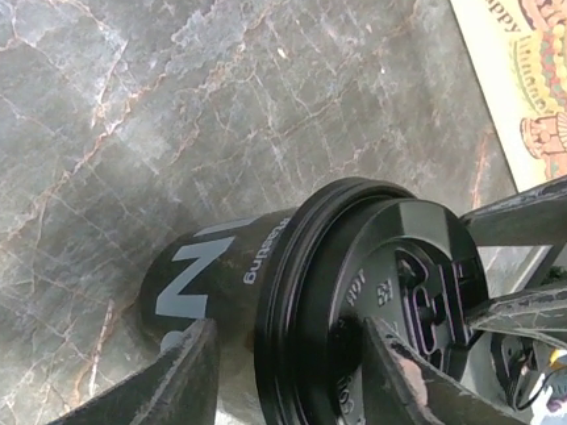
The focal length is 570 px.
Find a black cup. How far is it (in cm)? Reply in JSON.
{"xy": [349, 258], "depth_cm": 14.4}
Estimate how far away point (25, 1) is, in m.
0.184
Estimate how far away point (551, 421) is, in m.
0.509
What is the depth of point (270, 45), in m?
0.261
